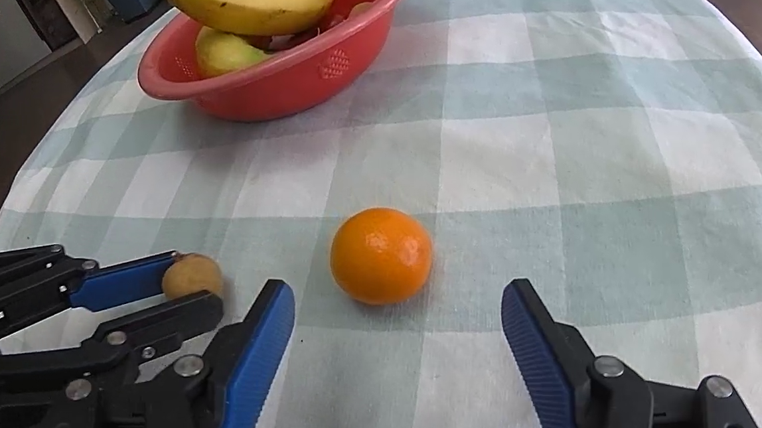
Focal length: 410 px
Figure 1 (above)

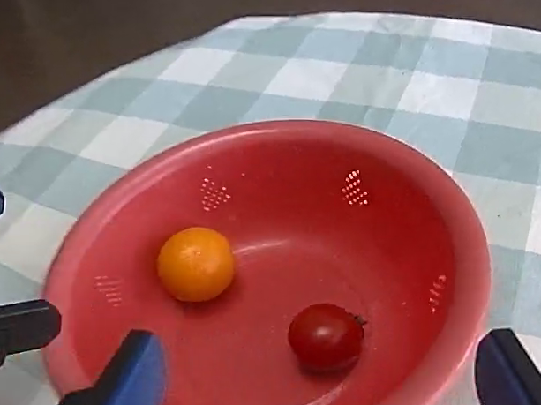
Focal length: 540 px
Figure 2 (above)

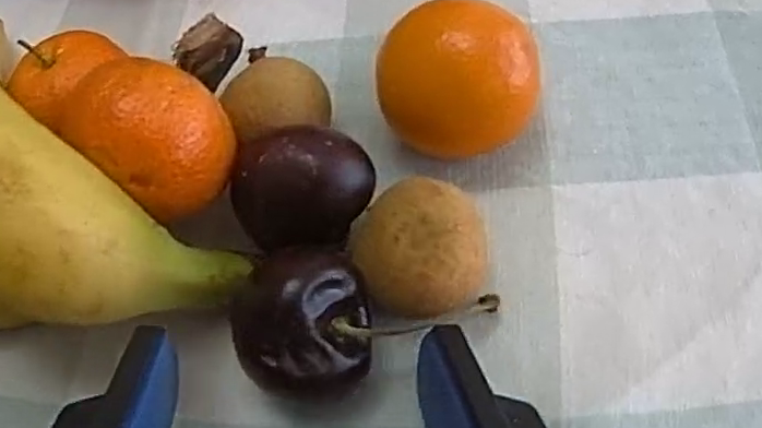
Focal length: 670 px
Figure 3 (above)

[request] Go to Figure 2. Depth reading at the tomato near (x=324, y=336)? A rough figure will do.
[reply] Approximately 9 inches.
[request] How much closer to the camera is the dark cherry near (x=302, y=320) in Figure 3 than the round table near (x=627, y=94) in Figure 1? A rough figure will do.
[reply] 3 inches.
